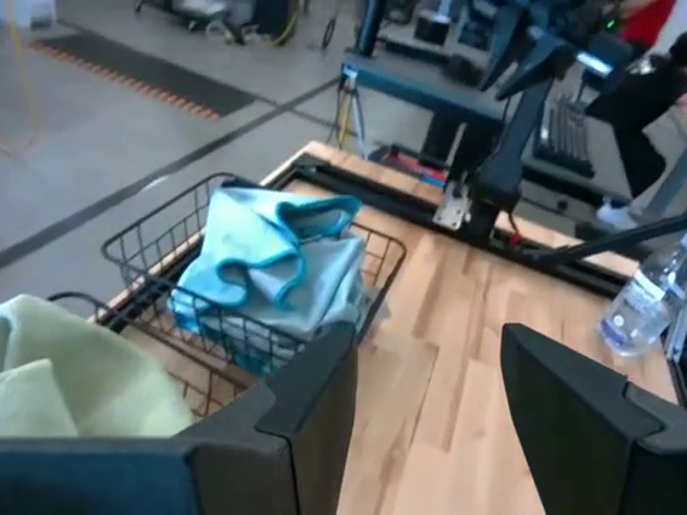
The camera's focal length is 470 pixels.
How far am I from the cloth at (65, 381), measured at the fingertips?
36.2 cm

